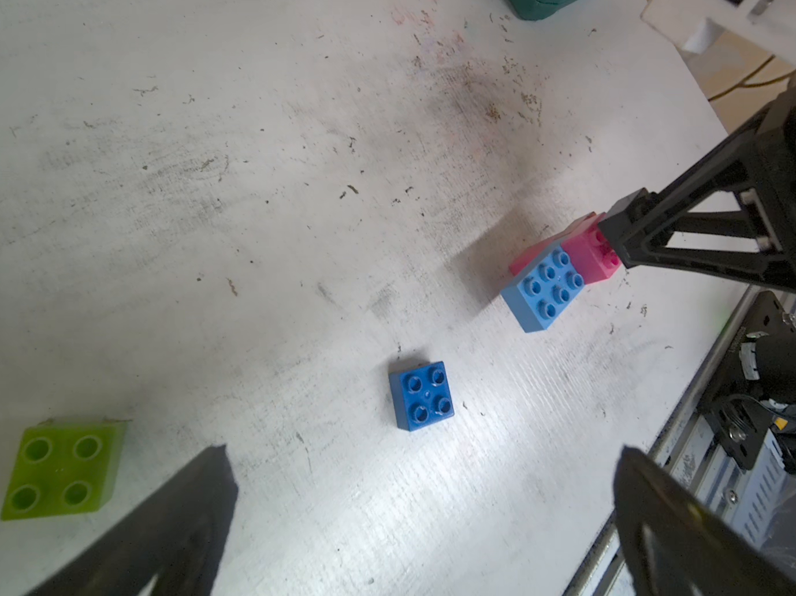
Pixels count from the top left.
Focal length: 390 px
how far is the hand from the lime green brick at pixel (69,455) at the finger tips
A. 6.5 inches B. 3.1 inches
A
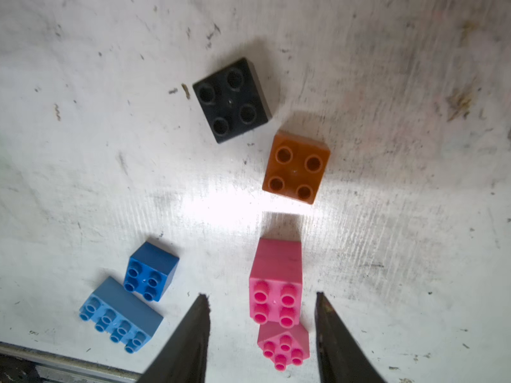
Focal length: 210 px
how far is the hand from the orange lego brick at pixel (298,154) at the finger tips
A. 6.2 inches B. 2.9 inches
B
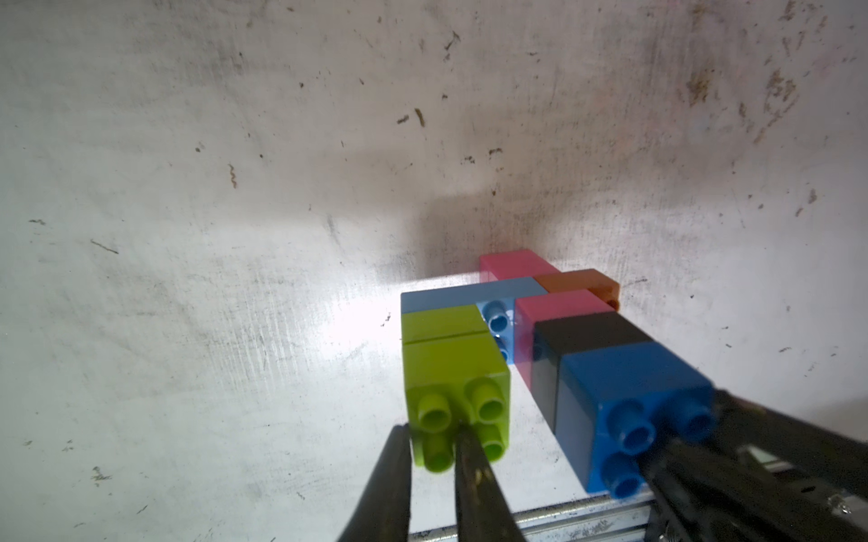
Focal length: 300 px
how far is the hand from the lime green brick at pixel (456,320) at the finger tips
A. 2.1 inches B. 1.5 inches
B
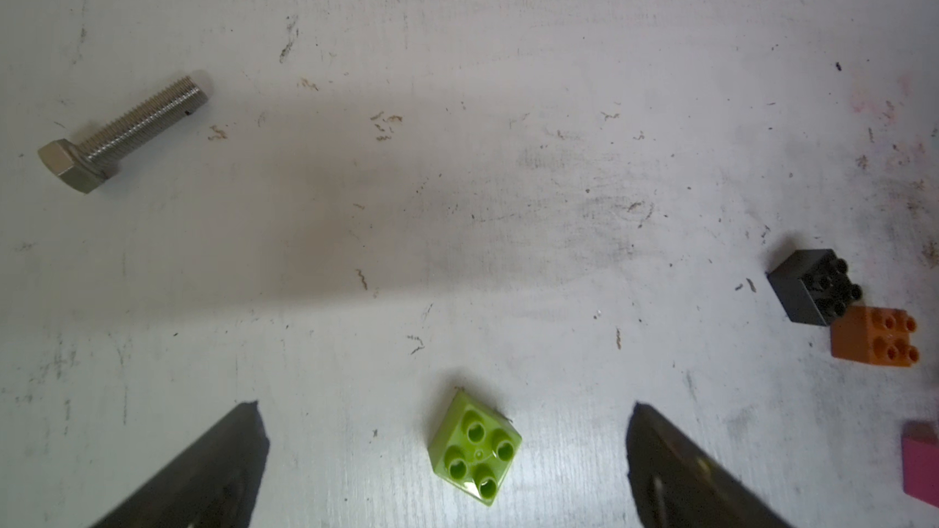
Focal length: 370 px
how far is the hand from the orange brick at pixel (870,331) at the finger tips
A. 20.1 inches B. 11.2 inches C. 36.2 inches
B
